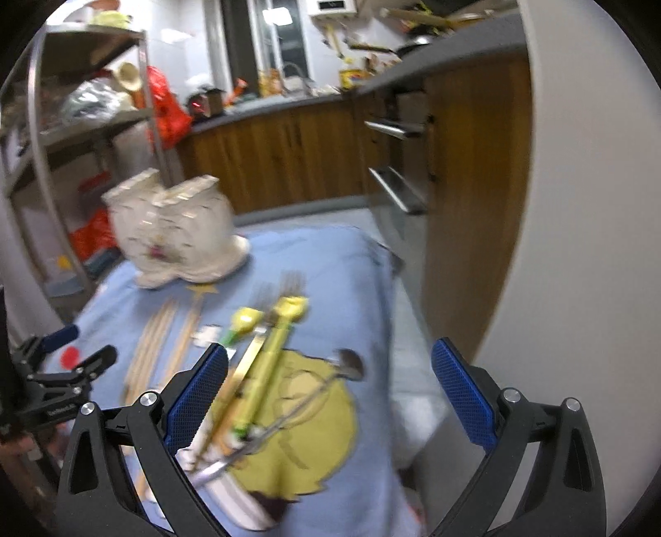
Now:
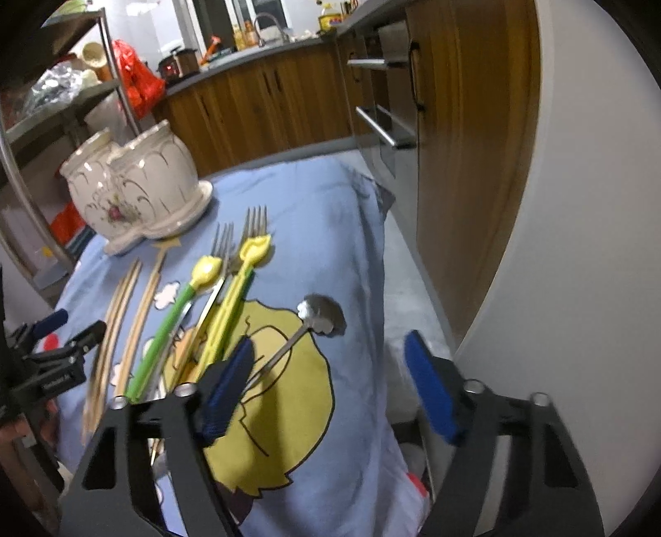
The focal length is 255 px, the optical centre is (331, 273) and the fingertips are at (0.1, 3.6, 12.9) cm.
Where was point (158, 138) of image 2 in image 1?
[208, 194]
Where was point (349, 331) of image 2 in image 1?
[370, 378]
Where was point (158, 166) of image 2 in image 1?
[206, 220]
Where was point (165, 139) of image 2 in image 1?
[215, 196]
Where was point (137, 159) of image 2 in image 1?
[189, 211]
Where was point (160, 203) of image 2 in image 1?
[202, 252]
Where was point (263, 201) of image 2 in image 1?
[297, 265]
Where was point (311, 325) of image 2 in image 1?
[341, 372]
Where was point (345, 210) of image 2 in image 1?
[366, 278]
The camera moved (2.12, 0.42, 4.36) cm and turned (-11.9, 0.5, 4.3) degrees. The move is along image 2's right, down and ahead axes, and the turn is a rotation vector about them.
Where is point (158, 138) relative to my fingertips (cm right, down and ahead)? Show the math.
Same point in image 1: (208, 194)
Lens distortion: too large to triangulate
Estimated depth ≈ 17.3 cm
Right of the camera ≈ -16.3 cm
Down from the camera ≈ -12.7 cm
From the fingertips = (right, down, depth) − fingertips = (-16.3, -12.7, 17.3) − (0.1, 3.6, 12.9) = (-16.4, -16.3, 4.4) cm
Between the fingers? no
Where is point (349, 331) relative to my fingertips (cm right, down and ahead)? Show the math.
Same point in image 1: (370, 378)
Lens distortion: too large to triangulate
Estimated depth ≈ 14.0 cm
Right of the camera = (x − centre x) × depth ÷ focal length = (349 − 331) × 14.0 ÷ 255 = 1.0 cm
Down from the camera = (y − centre y) × depth ÷ focal length = (331 − 273) × 14.0 ÷ 255 = 3.2 cm
From the fingertips = (right, down, depth) − fingertips = (1.0, 3.2, 14.0) − (0.1, 3.6, 12.9) = (0.9, -0.4, 1.1) cm
Between the fingers? maybe
